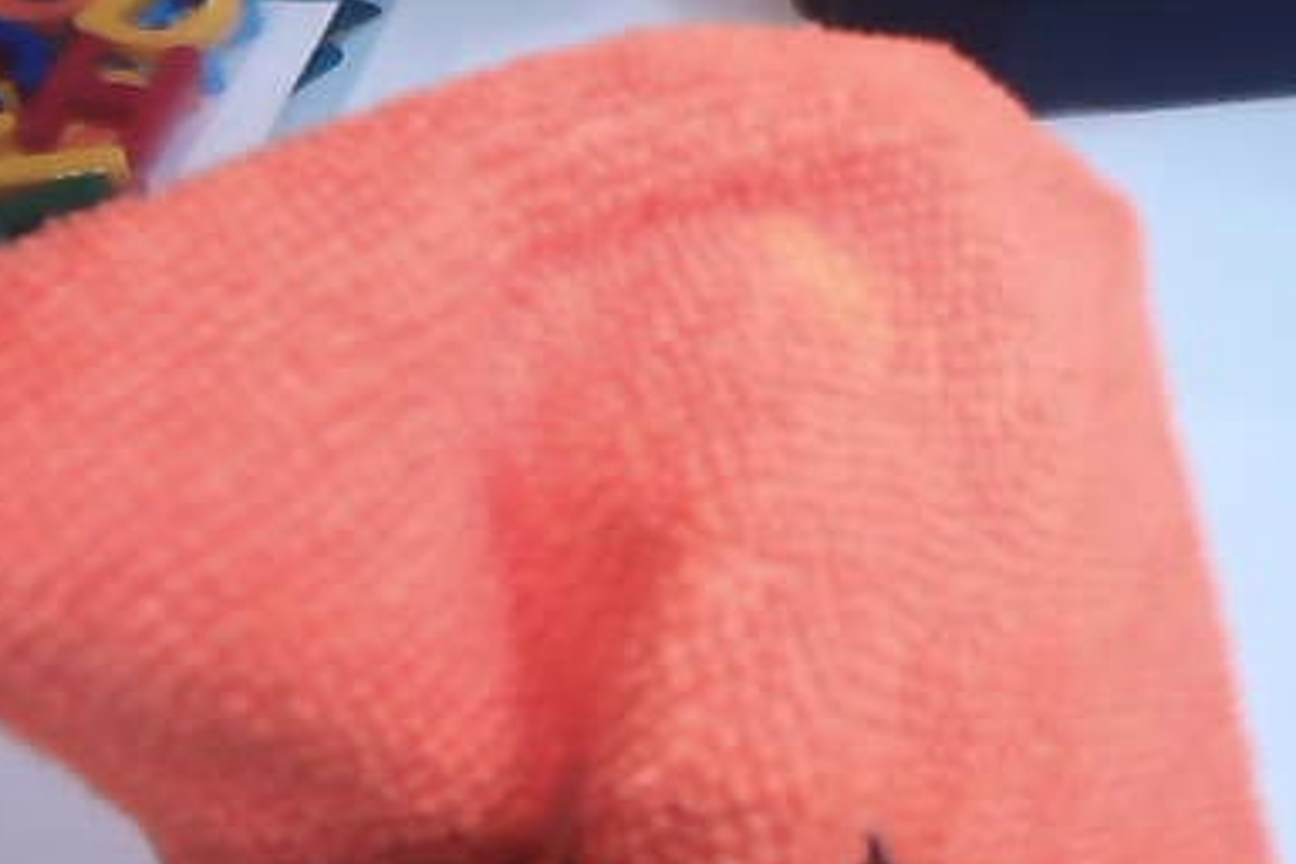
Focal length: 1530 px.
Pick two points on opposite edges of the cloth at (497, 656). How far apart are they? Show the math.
Physical size ≈ 7.8 cm
Opposite edges: (61, 755), (1187, 501)
Size in the image = √((1187 − 61)² + (755 − 501)²) = 1154 px
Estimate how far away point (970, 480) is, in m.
0.105
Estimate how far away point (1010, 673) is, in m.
0.103
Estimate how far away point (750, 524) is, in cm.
9.3
